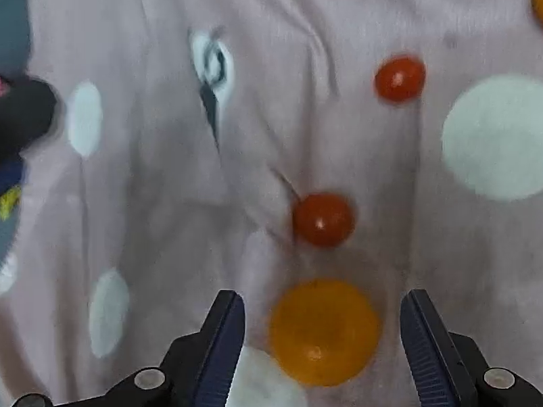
Judged by actual dimensions rather than image size, the smaller of the orange near (325, 328) and the red tomato near (400, 78) is the red tomato.
Centring the red tomato near (400, 78) horizontally in the photo means moving it to the left.
Seen from the camera, the offset of the red tomato near (400, 78) from the orange near (325, 328) is 2 in to the right, 4 in up and 2 in forward.
